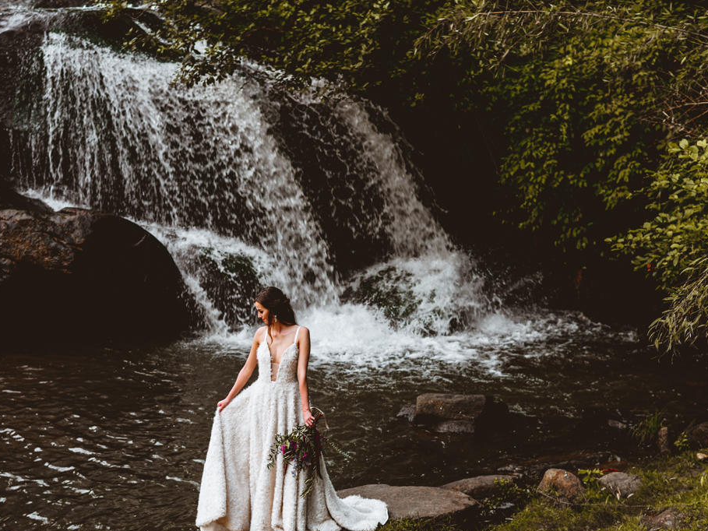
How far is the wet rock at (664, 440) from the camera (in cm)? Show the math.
Edge pixels: (662, 426), (664, 454)
True size ≈ 33.6 cm
Size in pixels = √((664 - 662)² + (454 - 426)²) = 28 px
Focal length ≈ 660 px
Distance from the camera = focal length × true size / size in pixels = 660 × 33.6 / 28 = 792.0 cm
